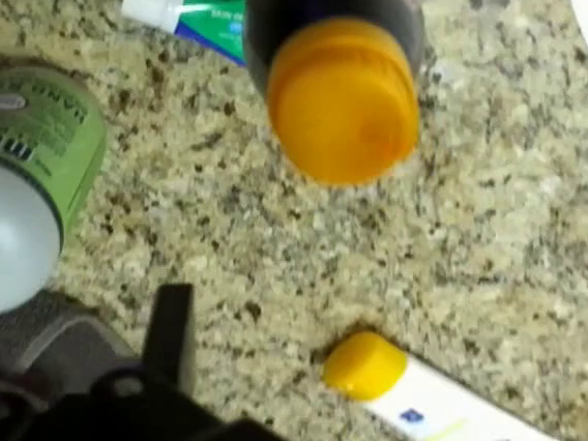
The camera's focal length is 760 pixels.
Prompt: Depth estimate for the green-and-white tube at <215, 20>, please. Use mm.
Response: 327 mm

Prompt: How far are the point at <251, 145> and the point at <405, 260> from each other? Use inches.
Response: 4.3 in

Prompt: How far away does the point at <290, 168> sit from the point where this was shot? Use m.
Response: 0.391 m

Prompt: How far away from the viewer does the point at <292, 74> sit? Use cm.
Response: 16.9 cm

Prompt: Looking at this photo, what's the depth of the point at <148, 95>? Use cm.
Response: 37.0 cm

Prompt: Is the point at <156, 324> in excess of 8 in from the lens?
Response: no

